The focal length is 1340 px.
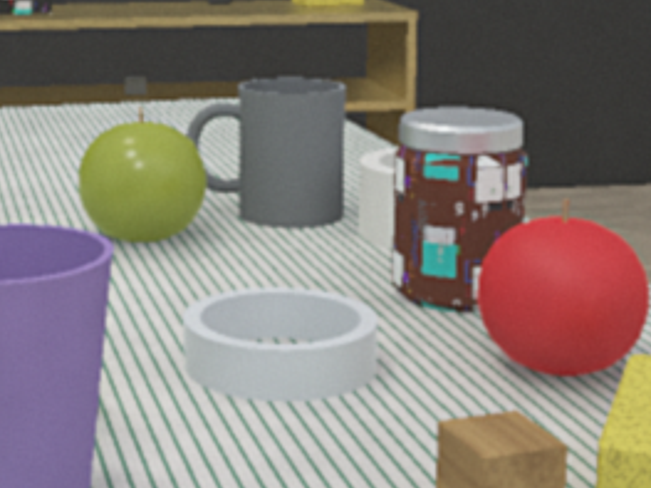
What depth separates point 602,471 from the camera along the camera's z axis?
0.491m

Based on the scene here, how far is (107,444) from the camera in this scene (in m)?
0.551

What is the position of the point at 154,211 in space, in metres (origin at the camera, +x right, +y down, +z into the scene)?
(-0.104, -0.019, 0.812)

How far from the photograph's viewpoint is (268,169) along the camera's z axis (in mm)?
881

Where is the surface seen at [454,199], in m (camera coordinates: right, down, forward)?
(0.066, -0.023, 0.706)

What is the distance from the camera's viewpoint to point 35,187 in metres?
0.993

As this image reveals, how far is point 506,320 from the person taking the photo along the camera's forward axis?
620mm

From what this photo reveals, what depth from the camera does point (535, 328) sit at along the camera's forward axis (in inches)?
24.05

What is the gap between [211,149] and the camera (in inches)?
44.74

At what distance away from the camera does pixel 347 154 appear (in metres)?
1.124

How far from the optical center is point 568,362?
61.8 cm
